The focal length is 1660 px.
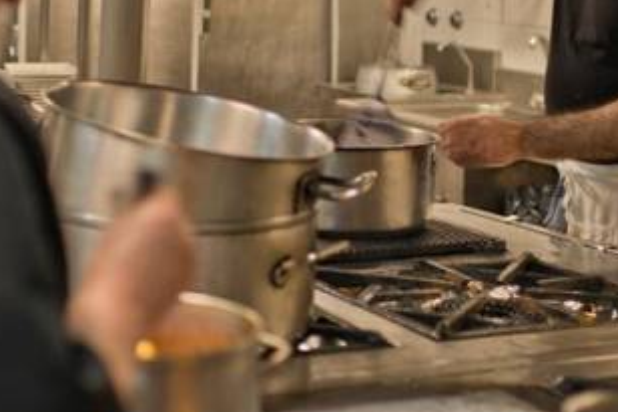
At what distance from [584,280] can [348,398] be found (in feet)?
2.64

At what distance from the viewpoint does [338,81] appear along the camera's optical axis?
265 inches

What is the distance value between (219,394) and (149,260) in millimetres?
244

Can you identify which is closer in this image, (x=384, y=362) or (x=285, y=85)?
(x=384, y=362)

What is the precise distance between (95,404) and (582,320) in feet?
4.52

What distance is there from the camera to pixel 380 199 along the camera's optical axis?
295 centimetres

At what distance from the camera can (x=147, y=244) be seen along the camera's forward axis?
1334mm

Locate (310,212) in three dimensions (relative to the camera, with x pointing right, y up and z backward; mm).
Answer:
(1, -8, -2174)

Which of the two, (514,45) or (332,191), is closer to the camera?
(332,191)

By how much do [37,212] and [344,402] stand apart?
859 mm

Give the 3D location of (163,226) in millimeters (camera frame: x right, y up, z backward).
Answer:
(-118, -16, -1341)

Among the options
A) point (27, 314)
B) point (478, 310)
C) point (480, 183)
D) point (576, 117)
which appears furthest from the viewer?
point (480, 183)

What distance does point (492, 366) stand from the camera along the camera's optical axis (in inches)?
87.0

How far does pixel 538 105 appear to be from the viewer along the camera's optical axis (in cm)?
561

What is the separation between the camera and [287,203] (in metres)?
2.11

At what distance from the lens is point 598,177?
11.2 feet

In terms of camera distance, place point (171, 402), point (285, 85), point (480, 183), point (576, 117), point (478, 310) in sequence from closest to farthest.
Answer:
point (171, 402) → point (478, 310) → point (576, 117) → point (480, 183) → point (285, 85)

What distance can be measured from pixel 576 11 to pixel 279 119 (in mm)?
1398

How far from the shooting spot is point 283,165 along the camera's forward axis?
81.4 inches

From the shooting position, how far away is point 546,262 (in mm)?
2904

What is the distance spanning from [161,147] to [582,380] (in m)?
0.64

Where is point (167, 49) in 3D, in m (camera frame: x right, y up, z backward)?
(-0.52, 0.58, -6.11)
